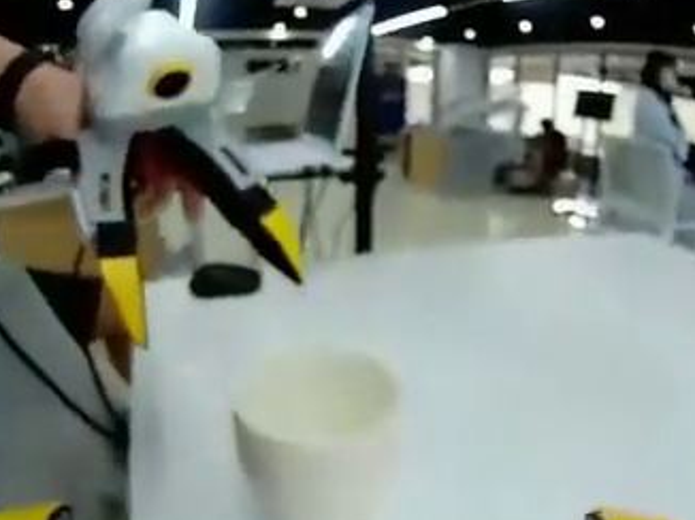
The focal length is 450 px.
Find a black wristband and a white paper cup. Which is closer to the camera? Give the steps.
Black wristband: pixel (11, 79), depth ~ 22.4 cm
White paper cup: pixel (314, 414), depth ~ 18.6 cm
Compare the depths: 18.6 < 22.4
Answer: white paper cup
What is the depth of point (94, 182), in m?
0.235
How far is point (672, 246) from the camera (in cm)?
89.1
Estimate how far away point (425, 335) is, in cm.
47.6
